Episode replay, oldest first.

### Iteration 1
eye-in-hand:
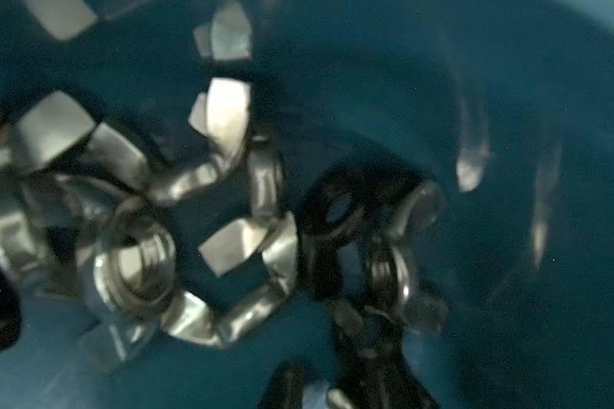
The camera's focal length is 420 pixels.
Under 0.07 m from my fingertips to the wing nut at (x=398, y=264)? Yes.

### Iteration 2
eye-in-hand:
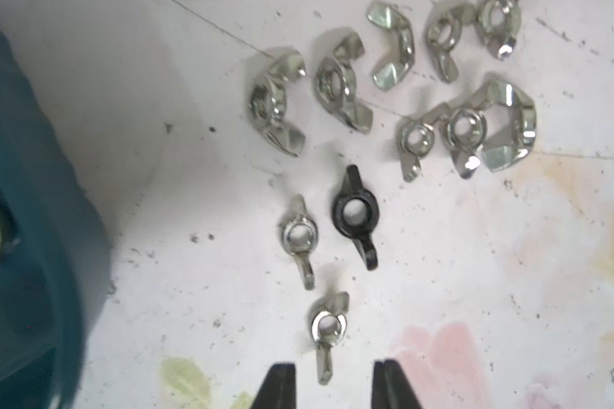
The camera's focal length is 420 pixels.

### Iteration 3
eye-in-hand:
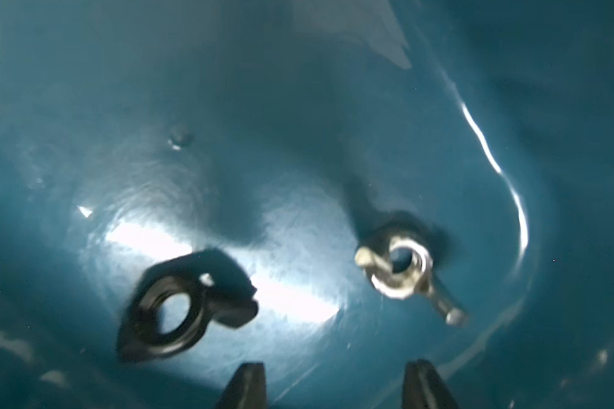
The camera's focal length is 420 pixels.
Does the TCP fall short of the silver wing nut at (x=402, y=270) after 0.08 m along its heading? No.
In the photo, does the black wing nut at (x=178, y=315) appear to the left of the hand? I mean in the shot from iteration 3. Yes.
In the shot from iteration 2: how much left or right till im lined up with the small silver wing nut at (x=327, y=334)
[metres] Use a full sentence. Relative to the jaws, the side-to-side position of the small silver wing nut at (x=327, y=334) is 0.003 m left.
